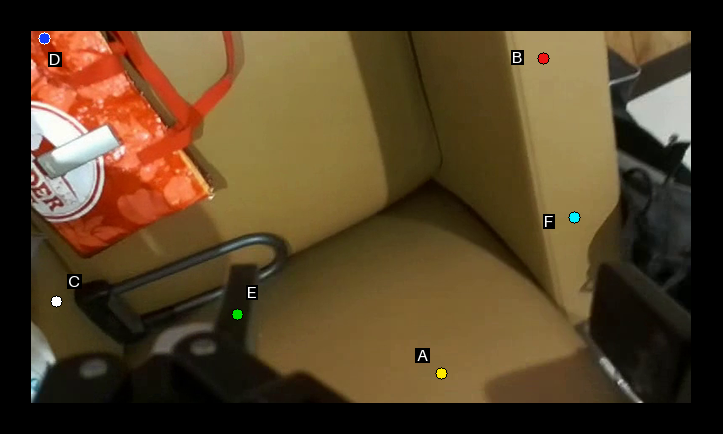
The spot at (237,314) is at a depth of 12.7 centimeters.
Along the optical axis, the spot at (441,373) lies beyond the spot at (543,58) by 11.8 centimeters.
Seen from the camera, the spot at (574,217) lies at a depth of 69.5 centimeters.
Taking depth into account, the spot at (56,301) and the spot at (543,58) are 61.6 centimeters apart.
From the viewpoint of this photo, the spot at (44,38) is 62.9 centimeters away.
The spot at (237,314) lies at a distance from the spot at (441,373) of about 61.5 centimeters.
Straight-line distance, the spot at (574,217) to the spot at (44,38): 59.7 centimeters.
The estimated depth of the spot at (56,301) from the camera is 73.7 centimeters.
